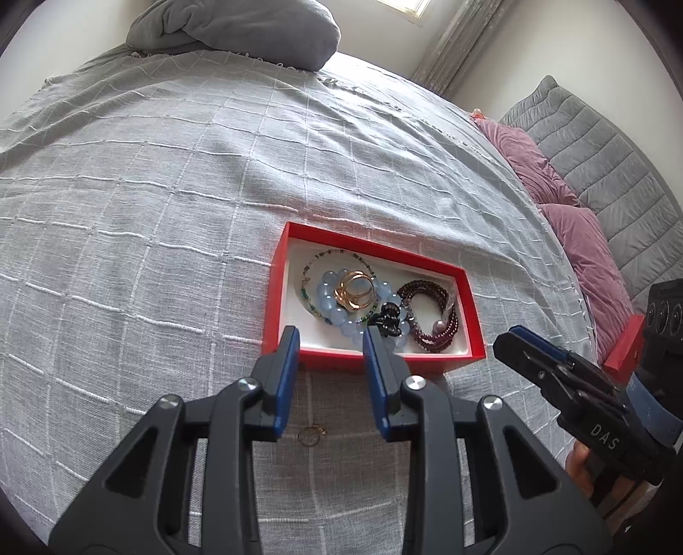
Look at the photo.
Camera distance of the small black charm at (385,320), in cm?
17.7 centimeters from the camera.
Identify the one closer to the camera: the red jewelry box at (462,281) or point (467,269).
The red jewelry box at (462,281) is closer.
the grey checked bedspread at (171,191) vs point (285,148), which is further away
Point (285,148) is further.
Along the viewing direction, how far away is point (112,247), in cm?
Depth: 17.1 centimeters.
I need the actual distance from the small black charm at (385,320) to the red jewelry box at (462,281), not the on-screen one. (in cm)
Approximately 11.1 centimeters.
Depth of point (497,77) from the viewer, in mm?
Looks like 1408 millimeters.
